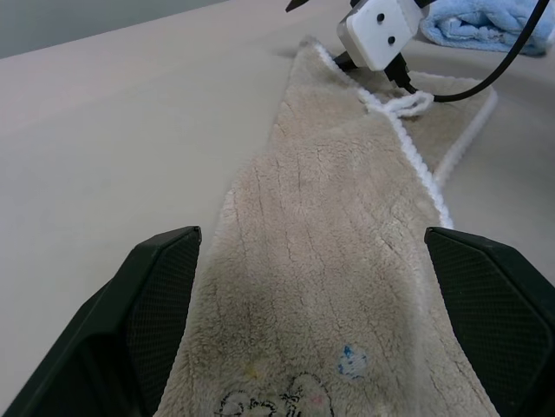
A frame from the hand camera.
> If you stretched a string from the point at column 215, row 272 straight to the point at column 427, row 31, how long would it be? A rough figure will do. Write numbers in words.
Three hundred ninety-six millimetres.
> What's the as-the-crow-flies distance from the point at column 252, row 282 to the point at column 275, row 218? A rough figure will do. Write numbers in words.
Thirty-nine millimetres.
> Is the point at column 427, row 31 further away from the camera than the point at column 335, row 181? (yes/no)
Yes.
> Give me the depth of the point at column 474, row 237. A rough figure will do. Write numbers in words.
Eighty-seven millimetres.
